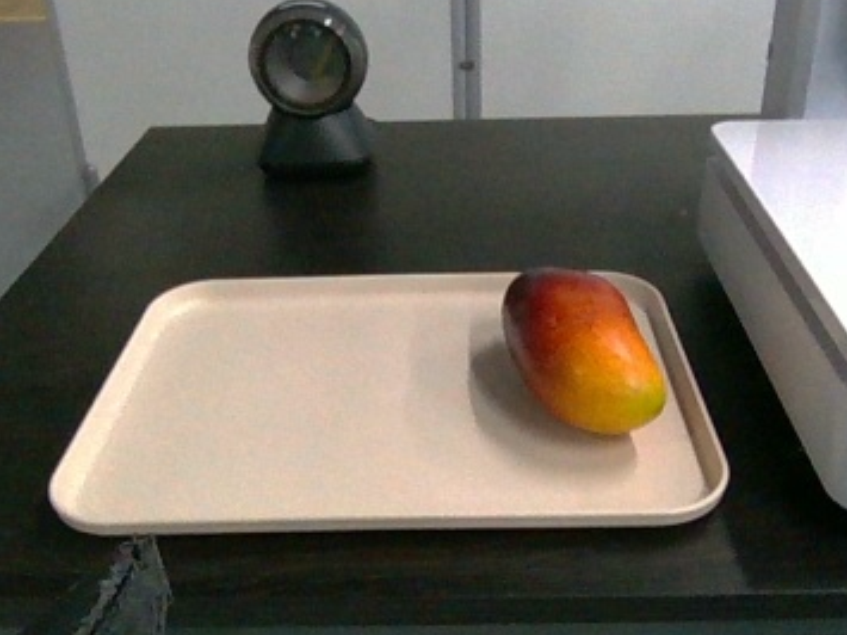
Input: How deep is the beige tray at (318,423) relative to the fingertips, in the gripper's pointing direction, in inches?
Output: 12.6 in
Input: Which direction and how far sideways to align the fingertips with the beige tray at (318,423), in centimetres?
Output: Left by 8.0 cm
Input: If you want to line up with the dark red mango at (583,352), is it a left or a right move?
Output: Right
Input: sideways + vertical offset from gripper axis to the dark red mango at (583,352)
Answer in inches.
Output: Right by 1.9 in and down by 6.3 in
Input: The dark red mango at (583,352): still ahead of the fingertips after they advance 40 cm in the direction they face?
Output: No
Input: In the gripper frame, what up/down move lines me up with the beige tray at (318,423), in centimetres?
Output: Down by 21.4 cm
